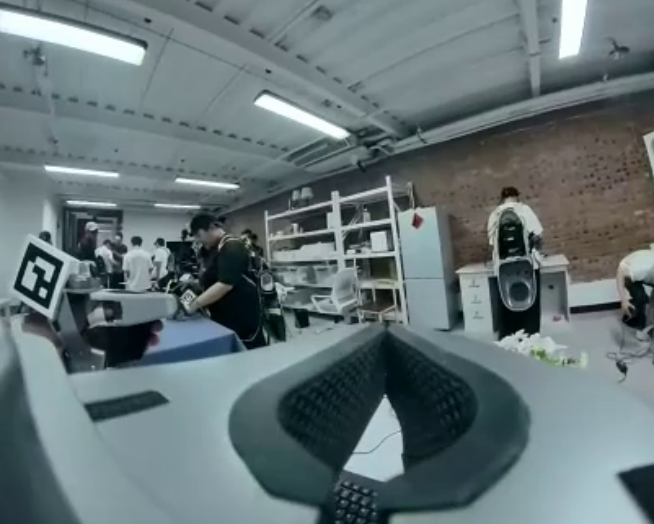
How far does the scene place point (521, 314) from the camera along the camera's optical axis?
1924mm

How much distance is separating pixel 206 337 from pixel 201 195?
5688 mm

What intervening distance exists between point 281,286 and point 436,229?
2.10 m

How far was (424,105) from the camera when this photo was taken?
2558 mm

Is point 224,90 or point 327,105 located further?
point 327,105

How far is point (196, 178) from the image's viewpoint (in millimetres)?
4430

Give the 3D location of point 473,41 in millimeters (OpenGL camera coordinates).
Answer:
(1235, 1957, -1361)

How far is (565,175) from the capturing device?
1.88 meters

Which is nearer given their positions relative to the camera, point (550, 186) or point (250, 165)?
point (550, 186)

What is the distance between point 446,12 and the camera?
1114 millimetres

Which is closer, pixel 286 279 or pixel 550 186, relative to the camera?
pixel 550 186

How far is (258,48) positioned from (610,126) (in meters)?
3.88

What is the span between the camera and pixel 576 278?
198.8 cm

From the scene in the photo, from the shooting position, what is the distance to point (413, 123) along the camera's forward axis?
309.1 cm

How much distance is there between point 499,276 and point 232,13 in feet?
10.21

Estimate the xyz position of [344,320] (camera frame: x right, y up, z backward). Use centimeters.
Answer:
(24.9, -87.8, -373.2)

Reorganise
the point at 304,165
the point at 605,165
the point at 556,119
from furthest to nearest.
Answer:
the point at 304,165, the point at 556,119, the point at 605,165

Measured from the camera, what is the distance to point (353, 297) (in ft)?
11.29

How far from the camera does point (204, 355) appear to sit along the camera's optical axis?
124.9cm

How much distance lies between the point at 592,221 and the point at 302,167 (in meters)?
4.47

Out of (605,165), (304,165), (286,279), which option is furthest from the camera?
(286,279)

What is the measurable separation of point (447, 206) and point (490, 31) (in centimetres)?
226.0

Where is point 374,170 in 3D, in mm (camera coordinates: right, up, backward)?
(764, 1535, -3889)
